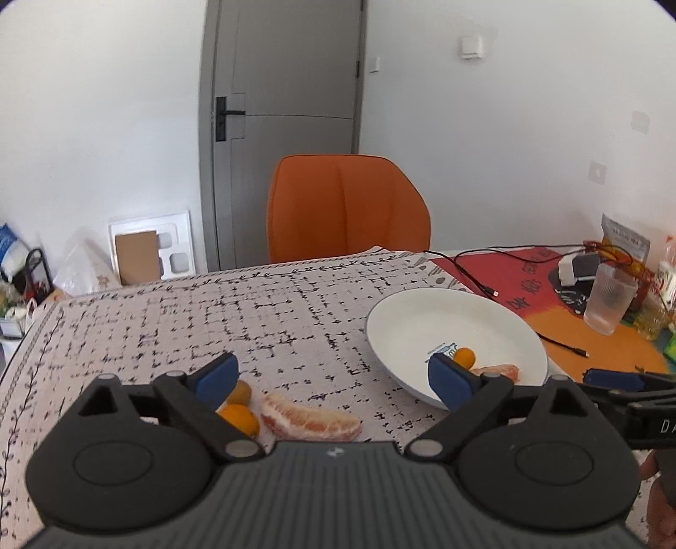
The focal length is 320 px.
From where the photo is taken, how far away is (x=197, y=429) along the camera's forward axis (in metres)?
0.06

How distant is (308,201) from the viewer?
29.59 inches

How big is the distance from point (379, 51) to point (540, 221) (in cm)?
124.5

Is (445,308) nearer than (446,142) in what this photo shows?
Yes

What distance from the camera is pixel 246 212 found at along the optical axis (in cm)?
163.9

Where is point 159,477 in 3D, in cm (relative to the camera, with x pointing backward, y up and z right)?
(-4.5, -3.8, -3.4)

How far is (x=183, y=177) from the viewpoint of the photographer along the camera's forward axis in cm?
142.8

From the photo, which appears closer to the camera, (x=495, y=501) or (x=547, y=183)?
(x=495, y=501)

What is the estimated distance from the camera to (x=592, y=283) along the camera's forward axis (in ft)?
1.78

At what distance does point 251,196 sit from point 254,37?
89.1 cm

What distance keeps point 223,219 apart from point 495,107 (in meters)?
1.40

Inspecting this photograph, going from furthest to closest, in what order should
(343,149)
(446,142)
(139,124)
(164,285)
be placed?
(343,149) → (139,124) → (446,142) → (164,285)

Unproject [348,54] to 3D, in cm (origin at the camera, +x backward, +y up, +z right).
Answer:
(-143.9, 128.9, 7.3)

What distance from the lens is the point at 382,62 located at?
133.5 cm

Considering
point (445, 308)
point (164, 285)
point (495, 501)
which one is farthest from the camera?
point (164, 285)

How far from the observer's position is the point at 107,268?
1310 millimetres

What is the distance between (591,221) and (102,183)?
6.630 ft

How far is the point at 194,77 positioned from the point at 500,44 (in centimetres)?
136.4

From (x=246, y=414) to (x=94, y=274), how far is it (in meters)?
1.48

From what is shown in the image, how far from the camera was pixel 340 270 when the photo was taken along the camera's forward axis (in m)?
0.52

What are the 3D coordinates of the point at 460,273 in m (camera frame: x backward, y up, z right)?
(-0.541, 0.016, 0.227)

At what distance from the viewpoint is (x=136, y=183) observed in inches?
52.22

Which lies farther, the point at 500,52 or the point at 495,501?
the point at 500,52
